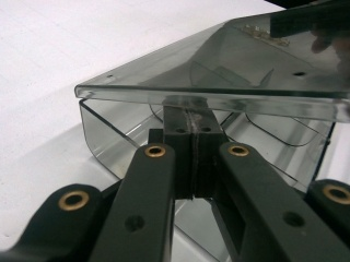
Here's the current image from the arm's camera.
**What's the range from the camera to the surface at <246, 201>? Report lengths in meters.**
0.059 m

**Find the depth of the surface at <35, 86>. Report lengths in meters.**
0.193 m

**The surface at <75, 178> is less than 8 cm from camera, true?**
No

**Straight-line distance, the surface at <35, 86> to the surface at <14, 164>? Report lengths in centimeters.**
7.7 cm

